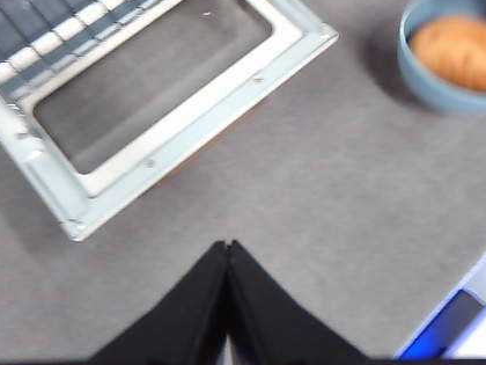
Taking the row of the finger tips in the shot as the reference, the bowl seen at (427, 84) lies above it.
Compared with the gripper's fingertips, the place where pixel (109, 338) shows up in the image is lower.
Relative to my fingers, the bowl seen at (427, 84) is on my right.
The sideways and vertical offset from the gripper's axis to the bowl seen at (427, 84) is 6.8 inches right and 1.3 inches down.
